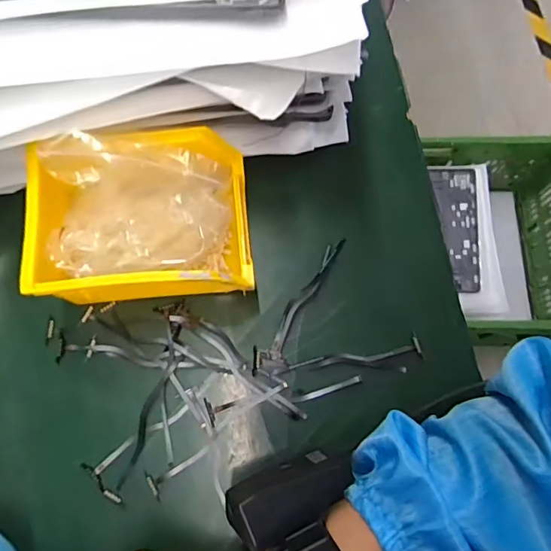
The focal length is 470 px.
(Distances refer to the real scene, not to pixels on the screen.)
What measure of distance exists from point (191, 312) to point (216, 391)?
0.06 m

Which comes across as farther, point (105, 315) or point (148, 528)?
point (105, 315)

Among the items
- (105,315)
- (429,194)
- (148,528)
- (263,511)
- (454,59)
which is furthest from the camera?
(454,59)

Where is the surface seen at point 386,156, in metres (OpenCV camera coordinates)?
(0.092, -0.099, 0.389)

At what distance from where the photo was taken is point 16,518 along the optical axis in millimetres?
310

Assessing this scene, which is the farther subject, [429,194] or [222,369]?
[429,194]

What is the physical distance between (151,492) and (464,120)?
1.25 metres

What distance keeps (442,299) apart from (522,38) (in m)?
1.26

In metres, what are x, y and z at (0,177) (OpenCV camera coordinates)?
(-0.204, -0.073, 0.349)

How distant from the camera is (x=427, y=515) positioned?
0.26 m

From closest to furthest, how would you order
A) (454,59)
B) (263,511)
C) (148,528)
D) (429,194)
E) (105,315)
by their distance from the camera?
(263,511), (148,528), (105,315), (429,194), (454,59)

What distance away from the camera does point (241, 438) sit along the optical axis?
0.33 metres

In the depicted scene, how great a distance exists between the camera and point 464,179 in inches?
36.47

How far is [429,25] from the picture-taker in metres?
1.27

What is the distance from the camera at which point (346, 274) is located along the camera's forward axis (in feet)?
1.19

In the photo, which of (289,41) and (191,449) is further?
(191,449)

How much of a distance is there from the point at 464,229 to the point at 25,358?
80.6 cm

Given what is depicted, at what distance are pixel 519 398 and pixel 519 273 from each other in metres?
0.93

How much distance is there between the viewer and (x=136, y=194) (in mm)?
314

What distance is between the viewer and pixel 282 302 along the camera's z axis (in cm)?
35.1

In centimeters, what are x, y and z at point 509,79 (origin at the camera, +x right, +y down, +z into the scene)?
(63.8, -53.4, 128.1)

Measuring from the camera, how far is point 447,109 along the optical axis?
4.251 feet

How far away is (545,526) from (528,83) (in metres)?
1.26
